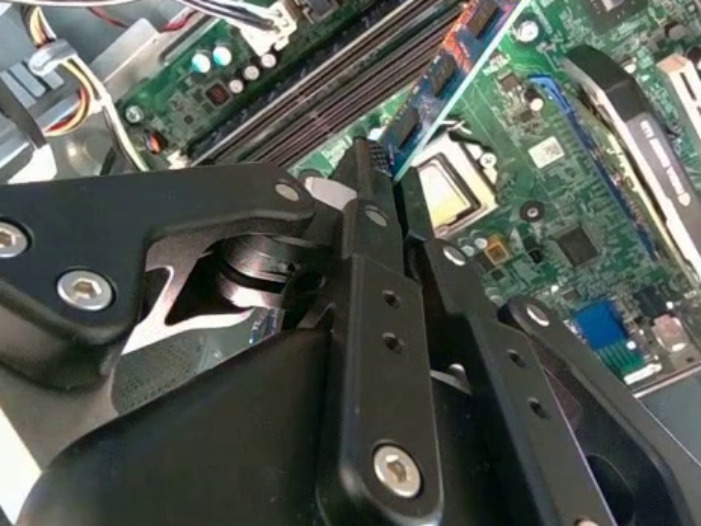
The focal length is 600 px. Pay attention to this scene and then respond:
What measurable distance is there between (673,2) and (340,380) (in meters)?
0.232

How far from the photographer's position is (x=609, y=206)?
0.285m

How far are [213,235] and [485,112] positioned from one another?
19.0cm

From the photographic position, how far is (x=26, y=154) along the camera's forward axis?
0.200m

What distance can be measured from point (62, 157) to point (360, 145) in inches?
7.61

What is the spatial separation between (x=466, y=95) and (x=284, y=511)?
222 millimetres

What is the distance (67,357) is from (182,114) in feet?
0.701

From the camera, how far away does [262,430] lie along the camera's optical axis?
0.073 meters

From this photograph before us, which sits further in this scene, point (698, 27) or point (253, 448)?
point (698, 27)

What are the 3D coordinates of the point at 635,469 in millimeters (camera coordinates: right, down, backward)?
(45, 33, -98)

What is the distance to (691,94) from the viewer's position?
23.8cm

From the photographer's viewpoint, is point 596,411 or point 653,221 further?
point 653,221

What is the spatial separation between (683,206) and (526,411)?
15.2 centimetres

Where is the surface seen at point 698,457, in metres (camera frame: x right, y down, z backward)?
(0.143, 0.079, -0.255)

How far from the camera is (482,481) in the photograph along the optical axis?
8.1 centimetres

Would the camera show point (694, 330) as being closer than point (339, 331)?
No

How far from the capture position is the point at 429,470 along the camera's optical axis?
70mm

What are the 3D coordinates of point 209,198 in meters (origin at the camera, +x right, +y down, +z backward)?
(-0.024, -0.011, -0.102)

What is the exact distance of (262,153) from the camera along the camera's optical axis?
0.267m

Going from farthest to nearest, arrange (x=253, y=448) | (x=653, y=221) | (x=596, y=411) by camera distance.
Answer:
(x=653, y=221) → (x=596, y=411) → (x=253, y=448)

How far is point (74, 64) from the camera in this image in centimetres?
23.4

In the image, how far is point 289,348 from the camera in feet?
0.284

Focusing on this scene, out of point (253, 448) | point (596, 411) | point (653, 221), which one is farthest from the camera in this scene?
point (653, 221)
